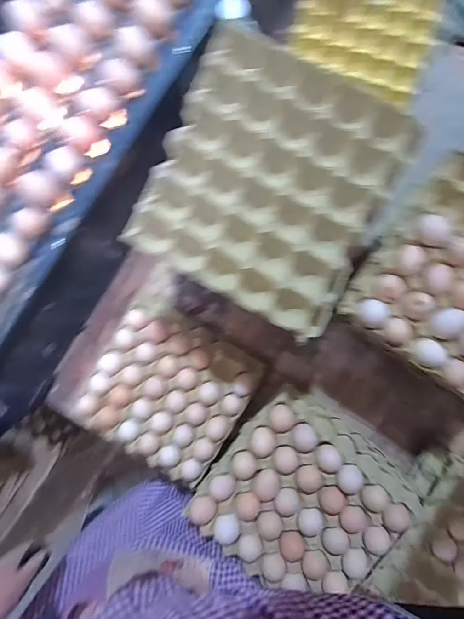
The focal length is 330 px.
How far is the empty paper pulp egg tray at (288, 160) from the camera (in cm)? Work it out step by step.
Endpoints: (324, 71), (211, 291)
Physical span ≈ 31.5 cm
Span in the image = sqrt((324 - 211)^2 + (291 - 71)^2) = 247 px
Distance = focal length * physical span / span in the image = 330 * 31.5 / 247 = 42.1 cm
